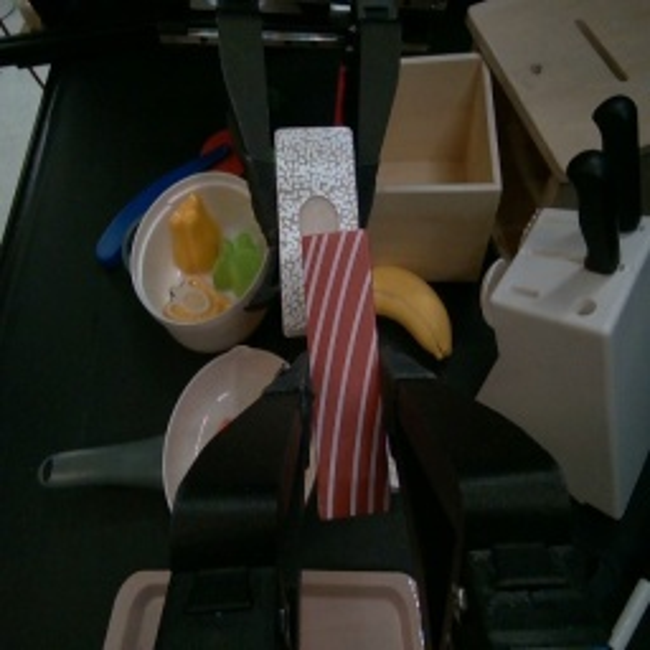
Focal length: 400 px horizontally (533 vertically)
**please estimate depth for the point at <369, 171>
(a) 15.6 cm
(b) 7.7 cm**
a

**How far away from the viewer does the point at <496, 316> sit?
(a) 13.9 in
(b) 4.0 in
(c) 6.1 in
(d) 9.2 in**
d

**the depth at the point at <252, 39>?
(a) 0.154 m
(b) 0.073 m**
a

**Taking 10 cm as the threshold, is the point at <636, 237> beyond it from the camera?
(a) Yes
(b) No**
a

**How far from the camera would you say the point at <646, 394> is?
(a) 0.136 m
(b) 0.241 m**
b

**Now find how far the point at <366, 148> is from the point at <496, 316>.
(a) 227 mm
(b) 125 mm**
b

